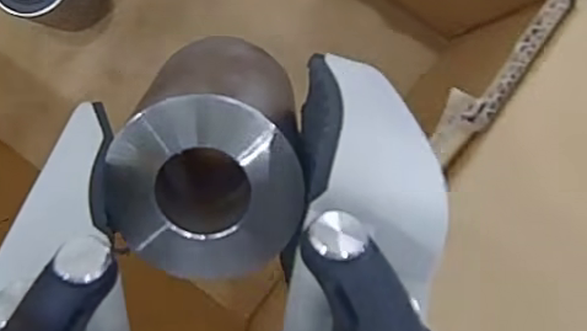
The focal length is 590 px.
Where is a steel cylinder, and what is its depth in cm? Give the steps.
Position in the image: (208, 188)
Edge pixels: (105, 173), (296, 147)
Apparent span = sqrt((296 - 105)^2 + (173 - 147)^2) = 193 px
Real span: about 3.5 cm
Depth = focal length * real span / apparent span = 590 * 3.5 / 193 = 10.7 cm
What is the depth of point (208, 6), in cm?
37.1
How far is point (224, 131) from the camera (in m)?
0.103
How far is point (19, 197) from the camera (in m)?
0.332
